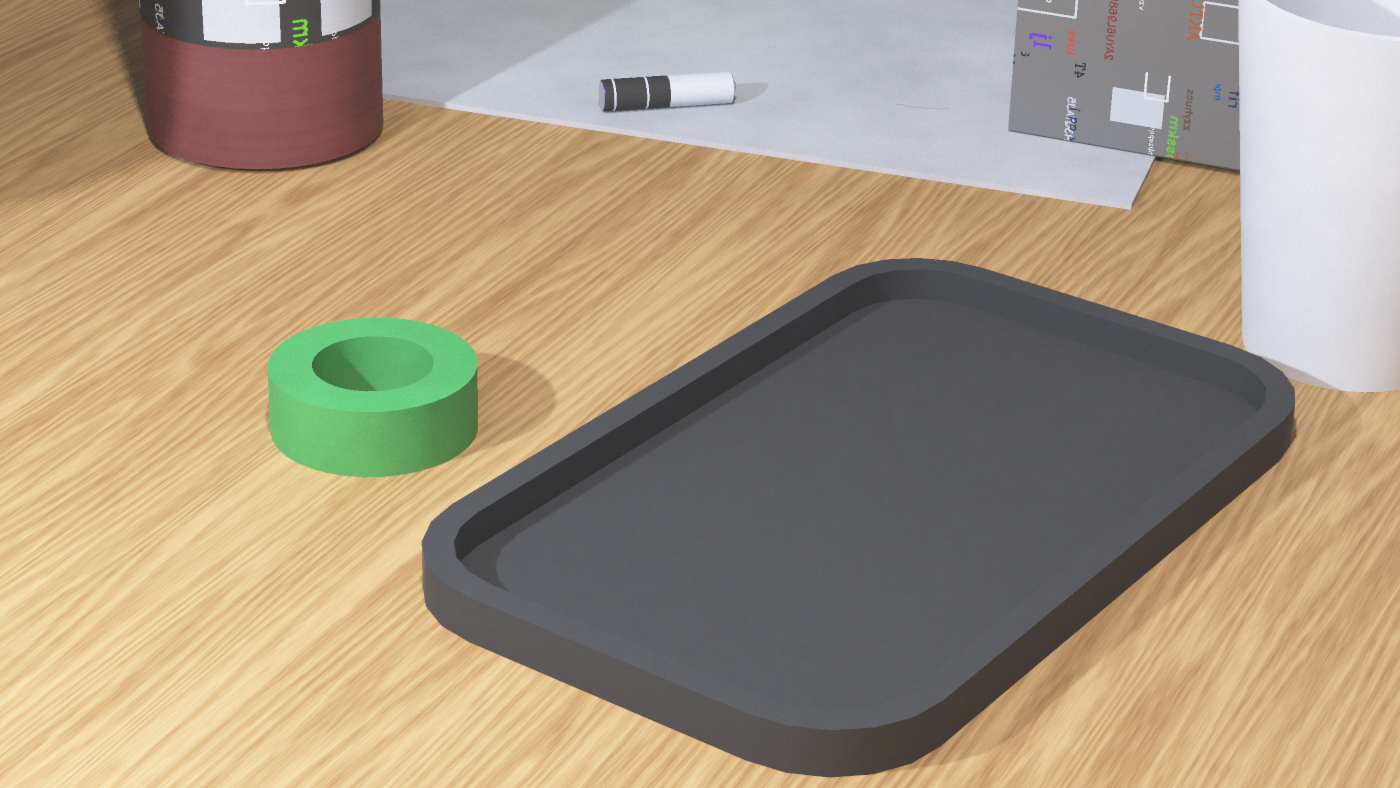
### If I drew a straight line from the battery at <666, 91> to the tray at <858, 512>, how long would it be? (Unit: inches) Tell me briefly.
Around 10.7 inches, point to point.

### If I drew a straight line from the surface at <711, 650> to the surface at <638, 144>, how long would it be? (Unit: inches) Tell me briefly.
Around 12.2 inches, point to point.

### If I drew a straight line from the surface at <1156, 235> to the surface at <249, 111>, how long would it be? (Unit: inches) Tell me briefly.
Around 11.1 inches, point to point.

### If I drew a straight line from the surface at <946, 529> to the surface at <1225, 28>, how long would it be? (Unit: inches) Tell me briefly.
Around 10.3 inches, point to point.

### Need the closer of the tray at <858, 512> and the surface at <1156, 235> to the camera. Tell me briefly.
The tray at <858, 512> is closer.

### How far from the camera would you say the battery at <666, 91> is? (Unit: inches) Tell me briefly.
Maybe 39.5 inches.

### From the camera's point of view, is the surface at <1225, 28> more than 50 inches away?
No

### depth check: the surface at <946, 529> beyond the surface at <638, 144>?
No

